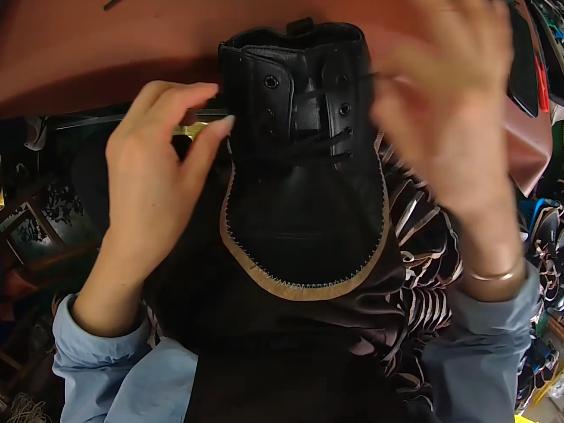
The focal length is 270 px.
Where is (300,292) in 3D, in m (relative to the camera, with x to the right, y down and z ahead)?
(0.021, 0.083, 0.265)

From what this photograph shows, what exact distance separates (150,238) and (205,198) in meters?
0.175

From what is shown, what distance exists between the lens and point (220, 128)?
0.544ft

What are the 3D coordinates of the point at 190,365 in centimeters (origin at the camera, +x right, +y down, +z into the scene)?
(-7.0, 12.3, 17.6)

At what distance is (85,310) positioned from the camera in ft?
0.541

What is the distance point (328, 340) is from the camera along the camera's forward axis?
0.873ft

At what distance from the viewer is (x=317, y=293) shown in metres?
0.263

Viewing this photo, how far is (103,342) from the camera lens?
6.47 inches

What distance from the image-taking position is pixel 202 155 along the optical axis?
15.6cm

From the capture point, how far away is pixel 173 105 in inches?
5.22

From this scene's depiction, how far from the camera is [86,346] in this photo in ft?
0.517

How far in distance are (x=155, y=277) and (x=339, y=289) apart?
0.773 feet

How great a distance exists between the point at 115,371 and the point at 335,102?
0.298 m

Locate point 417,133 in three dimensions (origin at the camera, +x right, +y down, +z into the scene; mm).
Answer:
(69, -40, 117)

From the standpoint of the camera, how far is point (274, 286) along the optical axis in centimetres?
26.8
